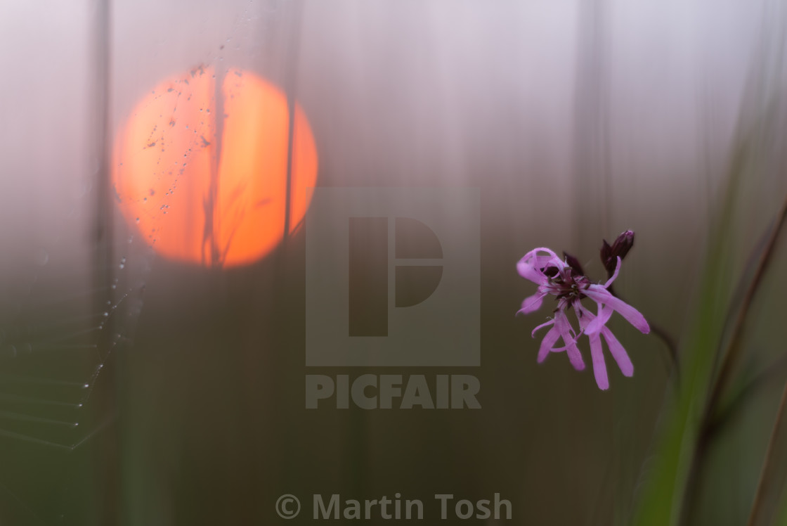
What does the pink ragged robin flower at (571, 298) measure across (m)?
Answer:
Looks like 0.032 meters.
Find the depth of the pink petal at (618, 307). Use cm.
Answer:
9.4 centimeters.
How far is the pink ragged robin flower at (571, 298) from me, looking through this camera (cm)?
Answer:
I'd estimate 10.5 centimeters.
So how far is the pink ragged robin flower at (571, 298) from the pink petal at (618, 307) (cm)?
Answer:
They're about 1.2 centimeters apart.
